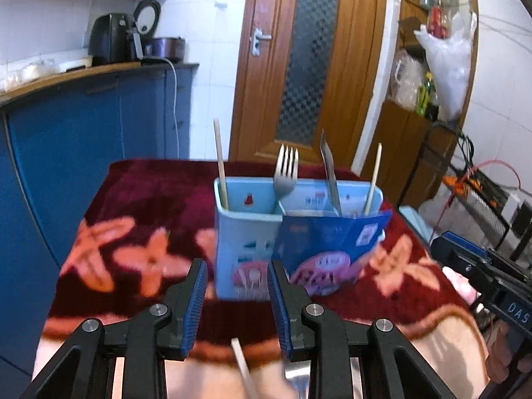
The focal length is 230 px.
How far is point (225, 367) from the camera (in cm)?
17.0
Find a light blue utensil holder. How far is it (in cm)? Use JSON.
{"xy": [244, 248], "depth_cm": 19.5}
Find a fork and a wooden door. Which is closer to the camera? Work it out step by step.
Fork: pixel (284, 173), depth ~ 23.0 cm
Wooden door: pixel (304, 61), depth ~ 116.6 cm
Depths: 23.0 < 116.6
Closer to the camera: fork
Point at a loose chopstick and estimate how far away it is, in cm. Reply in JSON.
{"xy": [250, 384], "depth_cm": 15.6}
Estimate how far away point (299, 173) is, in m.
0.497
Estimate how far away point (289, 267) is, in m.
0.203
